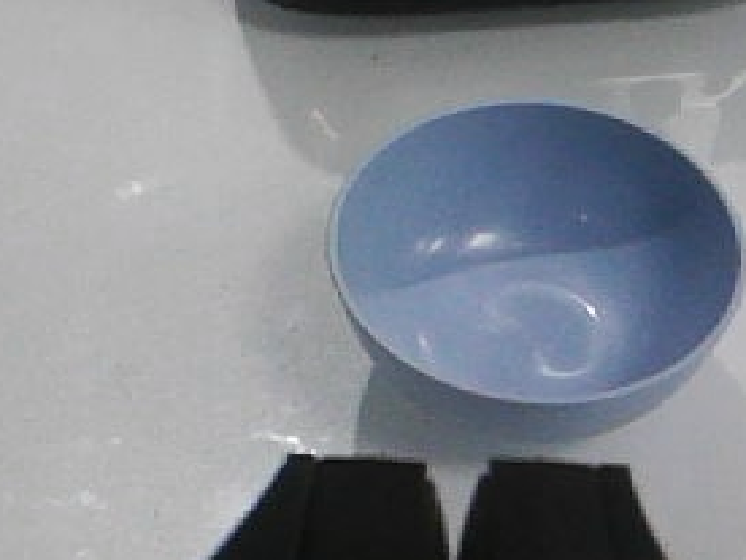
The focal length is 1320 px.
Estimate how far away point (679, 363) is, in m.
0.39
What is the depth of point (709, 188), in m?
0.45
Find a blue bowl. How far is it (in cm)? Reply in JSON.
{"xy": [539, 266], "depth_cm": 48.4}
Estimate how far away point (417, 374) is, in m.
0.39
